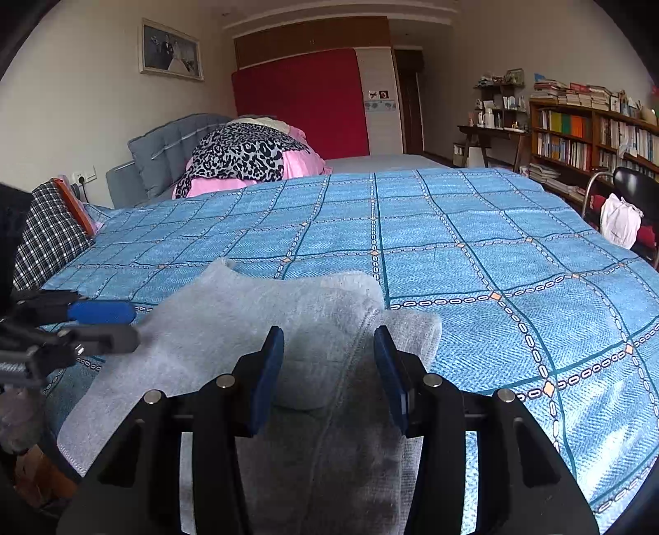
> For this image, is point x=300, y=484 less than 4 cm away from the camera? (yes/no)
No.
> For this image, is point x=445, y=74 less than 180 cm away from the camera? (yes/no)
No.
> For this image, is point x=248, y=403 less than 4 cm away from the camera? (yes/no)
No.
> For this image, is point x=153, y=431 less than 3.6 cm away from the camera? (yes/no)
No.
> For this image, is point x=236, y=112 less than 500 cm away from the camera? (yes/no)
Yes.
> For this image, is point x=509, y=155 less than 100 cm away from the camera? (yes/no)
No.
